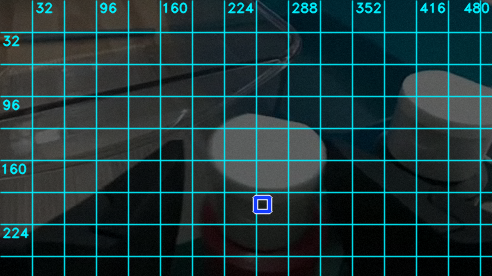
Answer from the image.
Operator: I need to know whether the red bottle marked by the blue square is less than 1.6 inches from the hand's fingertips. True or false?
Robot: True
